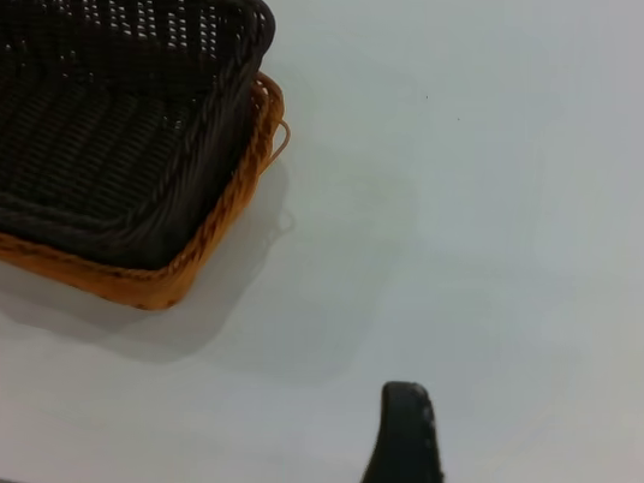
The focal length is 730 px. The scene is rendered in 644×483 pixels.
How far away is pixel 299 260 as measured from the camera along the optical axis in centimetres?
55.0

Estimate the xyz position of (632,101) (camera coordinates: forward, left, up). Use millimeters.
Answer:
(660, -277, 125)

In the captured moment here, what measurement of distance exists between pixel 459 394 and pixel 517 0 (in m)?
0.423

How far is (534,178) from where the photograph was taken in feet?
1.987

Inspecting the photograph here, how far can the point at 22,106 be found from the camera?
0.590m

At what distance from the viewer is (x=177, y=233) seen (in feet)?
1.471

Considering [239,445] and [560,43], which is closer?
[239,445]

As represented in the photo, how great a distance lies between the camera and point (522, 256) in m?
0.563

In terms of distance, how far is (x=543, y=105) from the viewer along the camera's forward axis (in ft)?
2.138

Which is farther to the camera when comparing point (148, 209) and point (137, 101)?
point (137, 101)

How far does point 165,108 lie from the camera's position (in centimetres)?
58.8

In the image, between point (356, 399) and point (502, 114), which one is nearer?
point (356, 399)

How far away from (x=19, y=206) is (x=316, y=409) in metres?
0.226

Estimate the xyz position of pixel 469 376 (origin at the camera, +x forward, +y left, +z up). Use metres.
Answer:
(0.507, -0.101, -0.093)

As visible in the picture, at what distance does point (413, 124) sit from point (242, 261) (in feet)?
0.657

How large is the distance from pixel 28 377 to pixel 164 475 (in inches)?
4.54

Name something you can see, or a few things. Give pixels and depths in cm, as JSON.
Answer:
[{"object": "brown basket", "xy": [166, 281], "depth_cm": 45.4}, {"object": "black basket", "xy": [69, 132], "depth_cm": 57.7}]

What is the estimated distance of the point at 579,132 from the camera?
25.04 inches
